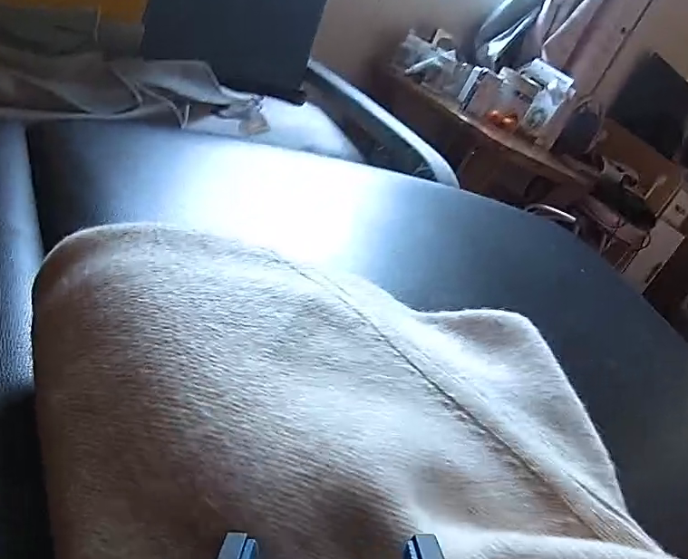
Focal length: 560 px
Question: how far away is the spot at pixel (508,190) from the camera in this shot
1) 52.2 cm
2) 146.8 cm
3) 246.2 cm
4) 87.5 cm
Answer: 2) 146.8 cm

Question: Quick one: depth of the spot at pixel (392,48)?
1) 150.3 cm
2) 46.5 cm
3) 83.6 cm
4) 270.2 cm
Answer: 1) 150.3 cm

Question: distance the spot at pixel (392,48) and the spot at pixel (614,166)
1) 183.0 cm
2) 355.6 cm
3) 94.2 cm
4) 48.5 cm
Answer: 3) 94.2 cm

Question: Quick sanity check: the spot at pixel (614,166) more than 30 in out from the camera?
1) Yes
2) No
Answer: 1) Yes

